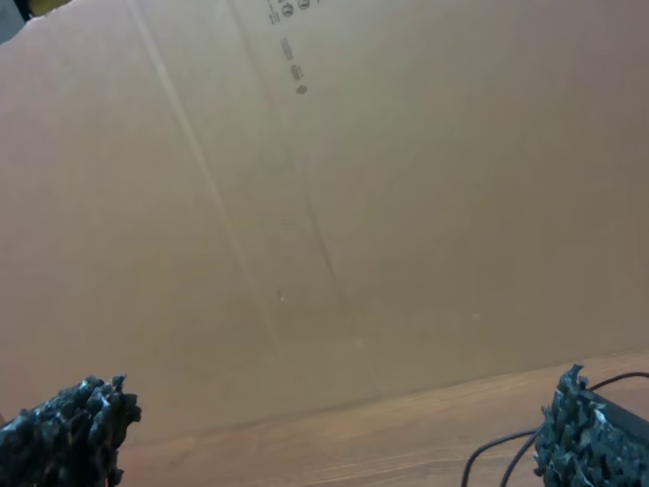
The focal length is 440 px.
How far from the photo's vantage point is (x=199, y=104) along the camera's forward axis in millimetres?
650

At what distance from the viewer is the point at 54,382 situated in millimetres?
899

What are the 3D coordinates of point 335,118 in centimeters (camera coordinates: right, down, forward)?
(1.7, -17.6, 61.5)

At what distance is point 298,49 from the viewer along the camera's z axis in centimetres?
59.8

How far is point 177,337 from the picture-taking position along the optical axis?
797 millimetres

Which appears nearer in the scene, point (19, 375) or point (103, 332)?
point (103, 332)

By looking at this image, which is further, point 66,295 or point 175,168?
point 66,295

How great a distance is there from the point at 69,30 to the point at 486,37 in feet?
1.956

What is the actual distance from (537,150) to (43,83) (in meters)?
0.743

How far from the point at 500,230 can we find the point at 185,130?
489mm

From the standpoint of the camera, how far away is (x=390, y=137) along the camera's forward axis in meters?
0.608

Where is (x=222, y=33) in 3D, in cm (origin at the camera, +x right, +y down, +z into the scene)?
(-14.2, -29.3, 61.2)

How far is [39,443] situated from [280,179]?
0.605 m

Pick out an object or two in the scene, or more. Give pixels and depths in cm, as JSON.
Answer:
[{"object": "brown cardboard wall", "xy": [342, 190], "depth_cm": 64.7}]

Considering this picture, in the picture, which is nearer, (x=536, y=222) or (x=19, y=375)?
(x=536, y=222)

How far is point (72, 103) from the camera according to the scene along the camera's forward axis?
69.3 cm

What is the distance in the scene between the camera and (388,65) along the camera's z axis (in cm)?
57.9

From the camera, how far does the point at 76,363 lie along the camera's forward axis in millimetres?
870
